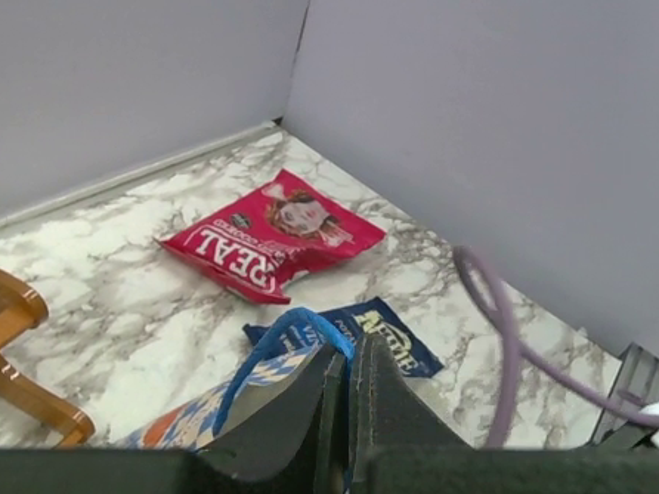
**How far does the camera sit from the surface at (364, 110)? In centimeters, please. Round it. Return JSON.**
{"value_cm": 101}

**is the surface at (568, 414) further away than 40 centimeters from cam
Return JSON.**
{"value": true}

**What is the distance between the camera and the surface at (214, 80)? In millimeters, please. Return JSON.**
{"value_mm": 921}

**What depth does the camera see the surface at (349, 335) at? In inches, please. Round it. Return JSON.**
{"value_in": 29}

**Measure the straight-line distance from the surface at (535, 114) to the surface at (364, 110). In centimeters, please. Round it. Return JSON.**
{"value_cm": 30}

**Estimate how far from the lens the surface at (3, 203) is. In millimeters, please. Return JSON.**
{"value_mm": 745}

